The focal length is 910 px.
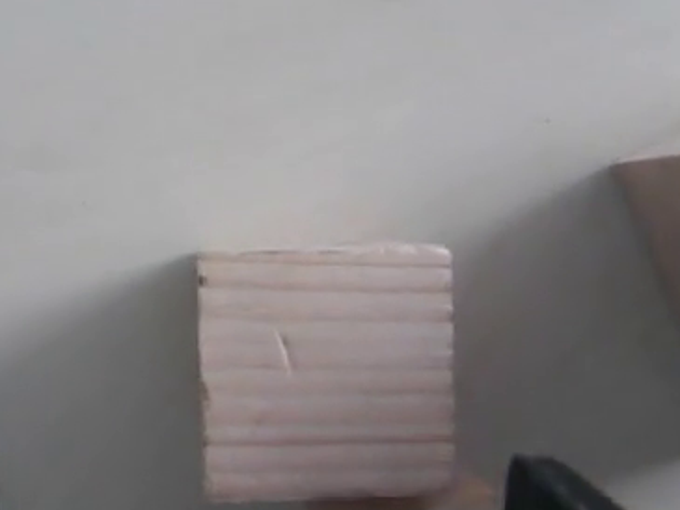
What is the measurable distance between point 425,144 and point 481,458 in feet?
0.263

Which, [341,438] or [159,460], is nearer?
[341,438]

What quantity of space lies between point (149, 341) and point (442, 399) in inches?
3.05

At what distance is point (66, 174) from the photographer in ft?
0.715

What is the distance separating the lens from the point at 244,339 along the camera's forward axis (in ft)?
0.577

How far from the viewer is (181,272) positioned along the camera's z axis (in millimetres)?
222

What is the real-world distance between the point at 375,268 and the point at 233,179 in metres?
0.059

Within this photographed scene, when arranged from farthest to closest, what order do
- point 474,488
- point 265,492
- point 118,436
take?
1. point 118,436
2. point 474,488
3. point 265,492

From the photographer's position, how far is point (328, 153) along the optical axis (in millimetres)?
227

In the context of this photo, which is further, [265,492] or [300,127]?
[300,127]

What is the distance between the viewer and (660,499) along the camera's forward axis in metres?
0.242

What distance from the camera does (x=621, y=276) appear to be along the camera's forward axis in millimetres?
239

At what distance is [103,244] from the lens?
21.9cm

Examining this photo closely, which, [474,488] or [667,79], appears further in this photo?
[667,79]

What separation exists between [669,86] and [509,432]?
95mm

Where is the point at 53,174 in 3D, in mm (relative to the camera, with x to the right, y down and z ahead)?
(-69, -20, 218)

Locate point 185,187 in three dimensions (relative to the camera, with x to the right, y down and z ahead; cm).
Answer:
(-3.8, -1.7, 22.2)

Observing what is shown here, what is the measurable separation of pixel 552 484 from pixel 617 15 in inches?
6.32

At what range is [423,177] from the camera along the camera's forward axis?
231mm

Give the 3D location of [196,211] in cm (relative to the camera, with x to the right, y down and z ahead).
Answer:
(-3.5, -1.1, 22.3)

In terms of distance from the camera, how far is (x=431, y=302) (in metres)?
0.181

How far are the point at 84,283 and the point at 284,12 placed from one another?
82 millimetres

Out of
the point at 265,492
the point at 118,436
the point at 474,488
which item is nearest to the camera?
the point at 265,492
